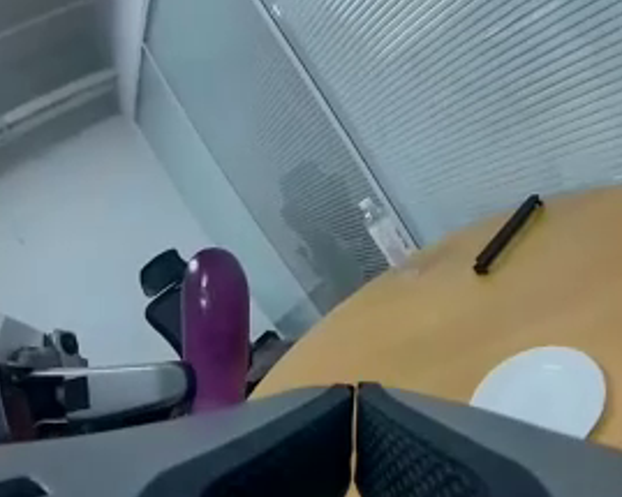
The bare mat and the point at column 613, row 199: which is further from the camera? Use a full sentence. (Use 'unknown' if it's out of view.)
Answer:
unknown
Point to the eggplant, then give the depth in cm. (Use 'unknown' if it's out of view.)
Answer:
column 218, row 317, 22 cm
